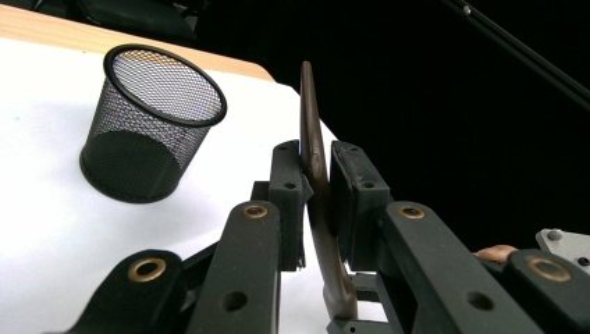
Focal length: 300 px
Q1. What length does the cup at [135, 130] have? I need it in centimeters. Format: JSON
A1. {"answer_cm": 12.6}

